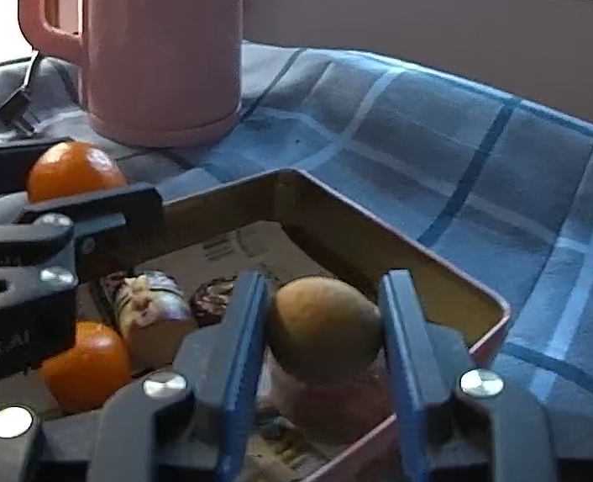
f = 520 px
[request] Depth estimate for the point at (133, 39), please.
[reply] 34.6 cm
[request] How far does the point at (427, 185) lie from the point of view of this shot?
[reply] 35.4 cm
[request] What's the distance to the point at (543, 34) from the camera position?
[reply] 141.8 cm
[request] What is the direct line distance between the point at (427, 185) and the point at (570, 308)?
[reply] 13.8 cm
